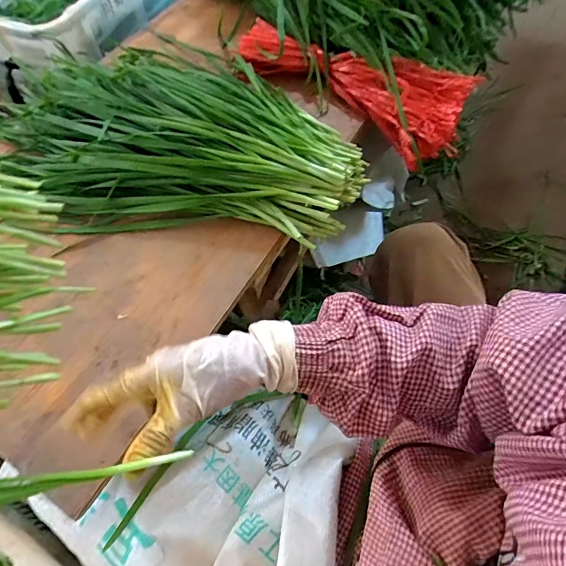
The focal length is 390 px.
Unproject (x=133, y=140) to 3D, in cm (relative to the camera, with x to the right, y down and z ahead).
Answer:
(-18.5, -17.6, 48.1)

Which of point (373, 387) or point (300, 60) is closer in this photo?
point (373, 387)

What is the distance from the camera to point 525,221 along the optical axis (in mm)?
956

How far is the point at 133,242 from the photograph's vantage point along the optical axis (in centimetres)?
47.3

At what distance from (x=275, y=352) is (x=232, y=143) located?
269 millimetres

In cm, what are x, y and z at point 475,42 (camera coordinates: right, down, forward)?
(25.1, -31.2, 51.1)

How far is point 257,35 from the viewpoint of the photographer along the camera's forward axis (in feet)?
1.851

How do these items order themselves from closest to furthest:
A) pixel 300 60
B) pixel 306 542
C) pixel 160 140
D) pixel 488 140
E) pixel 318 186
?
pixel 306 542 → pixel 318 186 → pixel 160 140 → pixel 300 60 → pixel 488 140

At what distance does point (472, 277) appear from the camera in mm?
490

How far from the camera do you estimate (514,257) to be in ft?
2.925

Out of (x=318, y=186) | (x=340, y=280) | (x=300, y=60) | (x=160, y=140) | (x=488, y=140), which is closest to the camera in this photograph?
(x=318, y=186)

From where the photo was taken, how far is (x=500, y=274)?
34.55 inches

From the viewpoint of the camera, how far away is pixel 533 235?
2.970 feet

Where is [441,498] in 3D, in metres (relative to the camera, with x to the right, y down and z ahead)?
(0.135, 0.184, 0.332)

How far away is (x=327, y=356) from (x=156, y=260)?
0.260 meters

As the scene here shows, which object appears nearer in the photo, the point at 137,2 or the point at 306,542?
the point at 306,542

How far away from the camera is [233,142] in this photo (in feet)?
1.450

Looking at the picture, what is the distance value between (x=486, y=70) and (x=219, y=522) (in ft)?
2.380

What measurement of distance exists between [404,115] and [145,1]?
0.890 meters

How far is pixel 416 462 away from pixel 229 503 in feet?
0.658

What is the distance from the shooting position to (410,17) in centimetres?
47.8

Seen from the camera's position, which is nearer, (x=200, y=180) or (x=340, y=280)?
(x=200, y=180)

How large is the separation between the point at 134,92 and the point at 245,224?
0.223m
